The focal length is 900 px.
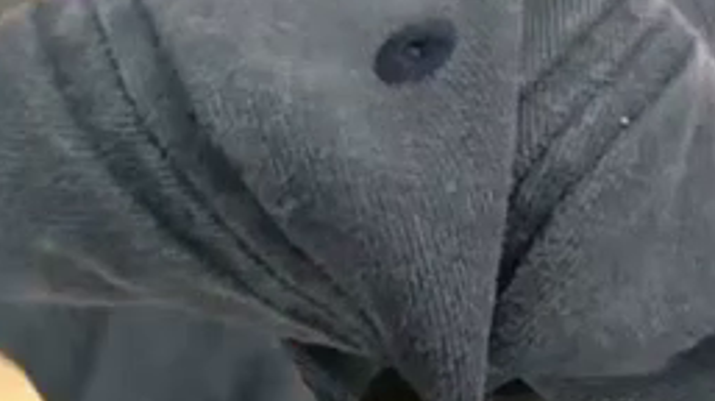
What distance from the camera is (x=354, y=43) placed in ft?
0.375

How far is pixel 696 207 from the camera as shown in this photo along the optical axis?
118 millimetres

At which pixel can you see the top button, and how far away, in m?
(415, 54), 0.116 m

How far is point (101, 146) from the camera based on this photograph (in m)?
0.112

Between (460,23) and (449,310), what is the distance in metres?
0.037

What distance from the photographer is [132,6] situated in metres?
0.118

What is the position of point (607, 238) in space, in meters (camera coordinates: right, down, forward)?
(0.032, 0.005, 0.114)

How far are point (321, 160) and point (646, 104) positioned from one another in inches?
1.71

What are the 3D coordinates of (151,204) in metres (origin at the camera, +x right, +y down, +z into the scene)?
(-0.025, 0.001, 0.111)

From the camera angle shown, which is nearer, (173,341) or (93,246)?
(93,246)

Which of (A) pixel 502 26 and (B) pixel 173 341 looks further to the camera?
(B) pixel 173 341

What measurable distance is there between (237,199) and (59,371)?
265mm

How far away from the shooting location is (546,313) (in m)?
0.110

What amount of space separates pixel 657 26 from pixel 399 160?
0.040m

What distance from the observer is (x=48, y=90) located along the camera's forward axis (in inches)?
4.59

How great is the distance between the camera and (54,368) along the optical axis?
0.346 metres

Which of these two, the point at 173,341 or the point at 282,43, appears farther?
the point at 173,341

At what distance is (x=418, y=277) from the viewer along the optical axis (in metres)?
0.102
